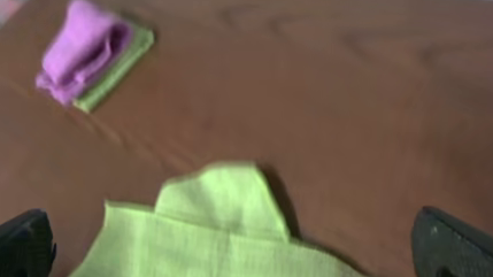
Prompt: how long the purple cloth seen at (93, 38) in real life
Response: 5.9 inches

